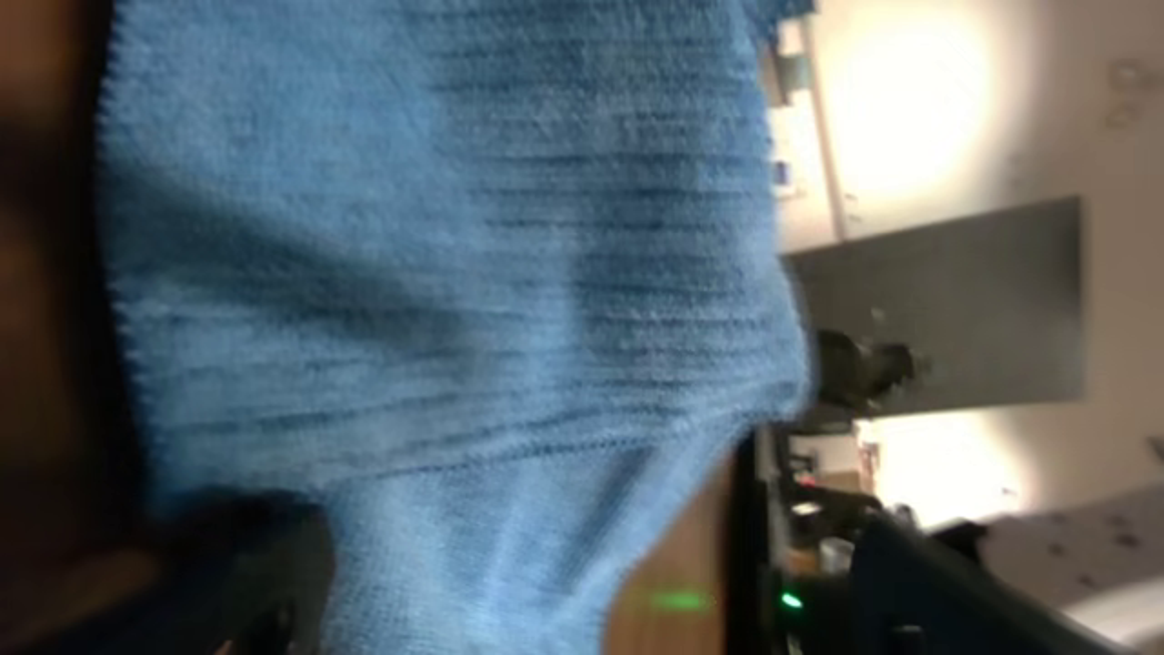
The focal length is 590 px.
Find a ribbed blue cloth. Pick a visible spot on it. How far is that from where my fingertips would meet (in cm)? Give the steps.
Where the fingertips would meet: at (579, 537), depth ~ 9.5 cm
Ribbed blue cloth: at (462, 337), depth ~ 11.4 cm
Forward = object depth - fingertip depth = 11.4 - 9.5 = 1.9 cm
Right of the fingertips ~ -2.3 cm
Down from the fingertips ~ -3.2 cm
Total distance = sqrt(forward**2 + right**2 + down**2) = sqrt(1.9**2 + (-2.3)**2 + (-3.2)**2) = 4.4 cm
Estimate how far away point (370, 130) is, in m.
0.113
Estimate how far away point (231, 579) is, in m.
0.070
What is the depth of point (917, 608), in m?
0.076
